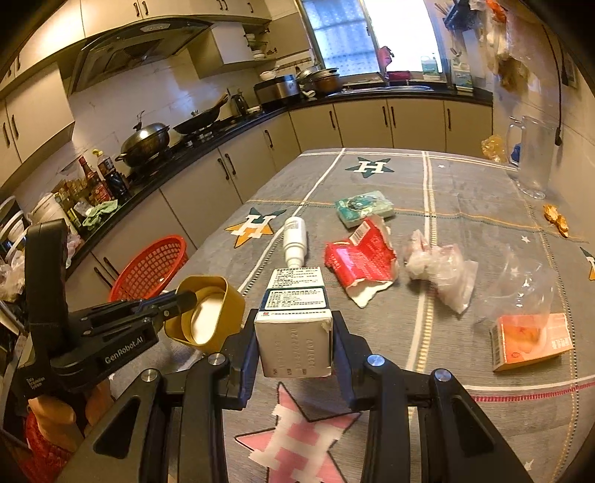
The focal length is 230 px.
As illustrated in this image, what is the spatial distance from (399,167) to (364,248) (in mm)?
265

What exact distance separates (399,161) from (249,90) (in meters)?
1.97

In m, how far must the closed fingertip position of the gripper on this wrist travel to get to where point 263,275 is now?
0.16

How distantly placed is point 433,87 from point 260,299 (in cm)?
181.3

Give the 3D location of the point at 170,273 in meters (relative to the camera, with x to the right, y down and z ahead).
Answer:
(-0.196, 0.027, 0.326)

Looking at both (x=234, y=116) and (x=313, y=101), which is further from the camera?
(x=234, y=116)

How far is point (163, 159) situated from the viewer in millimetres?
990

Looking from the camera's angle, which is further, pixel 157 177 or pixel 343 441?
pixel 157 177

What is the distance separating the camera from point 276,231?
13.49 inches

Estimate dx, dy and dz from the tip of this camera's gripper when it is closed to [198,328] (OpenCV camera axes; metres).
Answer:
(-0.089, 0.030, 0.063)

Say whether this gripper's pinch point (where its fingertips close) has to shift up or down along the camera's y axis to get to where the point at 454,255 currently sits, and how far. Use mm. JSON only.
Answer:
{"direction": "up", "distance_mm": 38}

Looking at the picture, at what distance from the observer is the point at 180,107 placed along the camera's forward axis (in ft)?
4.03

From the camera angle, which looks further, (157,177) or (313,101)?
(313,101)

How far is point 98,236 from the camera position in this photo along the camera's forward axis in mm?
605

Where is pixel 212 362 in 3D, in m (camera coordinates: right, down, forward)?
(-0.030, 0.039, 0.074)

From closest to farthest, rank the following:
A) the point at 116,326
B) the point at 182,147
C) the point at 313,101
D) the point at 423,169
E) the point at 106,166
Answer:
the point at 116,326, the point at 423,169, the point at 106,166, the point at 182,147, the point at 313,101

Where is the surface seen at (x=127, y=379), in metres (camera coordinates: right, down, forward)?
(-0.217, 0.161, 0.206)

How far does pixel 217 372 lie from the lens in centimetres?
6.9

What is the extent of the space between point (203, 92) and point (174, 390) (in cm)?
196.7

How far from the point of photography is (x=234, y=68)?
1.39m

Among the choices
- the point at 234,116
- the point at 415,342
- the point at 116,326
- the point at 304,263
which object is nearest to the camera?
the point at 116,326

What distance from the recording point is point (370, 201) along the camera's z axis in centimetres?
30.6

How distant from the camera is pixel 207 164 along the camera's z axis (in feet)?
3.25

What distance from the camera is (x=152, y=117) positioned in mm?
1079

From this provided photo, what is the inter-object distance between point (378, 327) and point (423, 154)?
44.2 centimetres

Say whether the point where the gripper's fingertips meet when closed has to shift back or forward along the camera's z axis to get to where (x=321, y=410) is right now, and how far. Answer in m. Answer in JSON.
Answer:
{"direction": "forward", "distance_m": 0.023}
